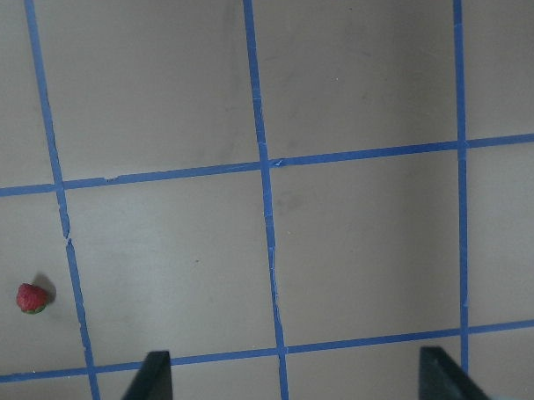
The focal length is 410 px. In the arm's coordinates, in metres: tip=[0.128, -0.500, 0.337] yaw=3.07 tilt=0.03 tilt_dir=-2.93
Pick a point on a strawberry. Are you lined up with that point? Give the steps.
Strawberry: pixel (32, 298)
Where the gripper would land: (267, 232)
Error right in the image ≈ -0.277 m
Error up in the image ≈ -0.067 m
Image right, in the arm's axes = (cos(yaw), sin(yaw)) = (cos(3.07), sin(3.07)) = (-0.997, 0.072)
Image up, in the arm's axes = (-sin(yaw), cos(yaw)) = (-0.072, -0.997)
Move = error right * image right + error up * image up = -0.277 * (-0.997, 0.072) + (-0.067) * (-0.072, -0.997) = (0.281, 0.047) m
Target = tip + move = (0.128, -0.500) + (0.281, 0.047) = (0.409, -0.453) m
Length of the move = sqrt(0.281^2 + 0.047^2) = 0.285 m
Lined up (within 0.02 m)? 0.285 >= 0.02, so no
